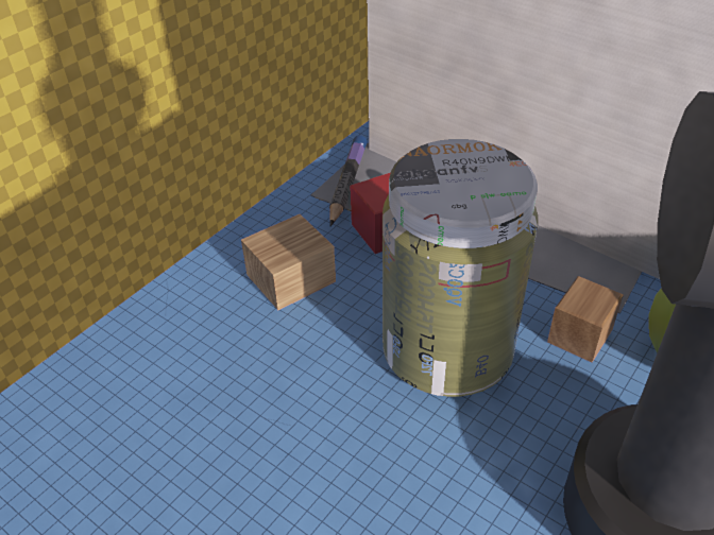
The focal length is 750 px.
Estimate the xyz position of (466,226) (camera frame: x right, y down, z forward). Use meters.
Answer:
(0.045, -0.017, 0.307)

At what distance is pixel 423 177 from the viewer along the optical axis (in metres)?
0.330

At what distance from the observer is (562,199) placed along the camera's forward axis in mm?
460

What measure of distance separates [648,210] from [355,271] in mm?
174

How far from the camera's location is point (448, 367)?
36.4 cm

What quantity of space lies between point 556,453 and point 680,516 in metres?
0.078

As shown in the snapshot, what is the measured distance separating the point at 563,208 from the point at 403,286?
6.60 inches

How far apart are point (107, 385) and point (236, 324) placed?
0.077m

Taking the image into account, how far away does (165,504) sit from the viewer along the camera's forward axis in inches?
13.58

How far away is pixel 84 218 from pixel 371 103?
452 mm

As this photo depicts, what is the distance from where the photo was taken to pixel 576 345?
0.399m

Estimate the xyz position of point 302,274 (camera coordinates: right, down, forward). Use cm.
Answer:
(-3.1, 0.4, 43.0)

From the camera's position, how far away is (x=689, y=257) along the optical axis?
0.209 metres

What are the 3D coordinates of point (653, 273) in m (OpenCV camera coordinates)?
(0.177, 0.003, 0.445)

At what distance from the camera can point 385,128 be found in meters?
0.530

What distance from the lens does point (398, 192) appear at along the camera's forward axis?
0.322m

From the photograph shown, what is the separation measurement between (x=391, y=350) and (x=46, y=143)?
53.3 centimetres

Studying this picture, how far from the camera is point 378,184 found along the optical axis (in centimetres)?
46.6
